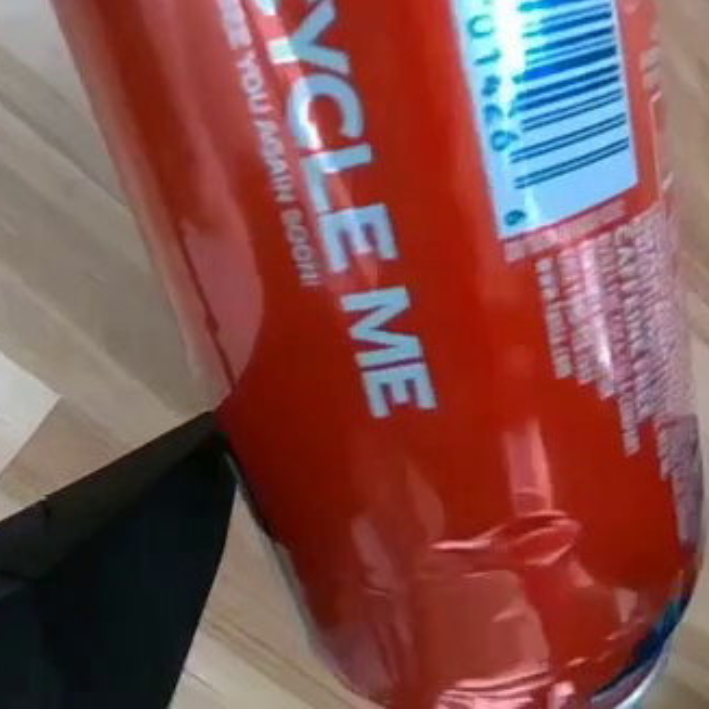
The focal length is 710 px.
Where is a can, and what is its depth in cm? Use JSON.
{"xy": [374, 92], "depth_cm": 6.0}
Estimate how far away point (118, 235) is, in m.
0.135
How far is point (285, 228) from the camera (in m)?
0.065
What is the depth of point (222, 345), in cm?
7.4
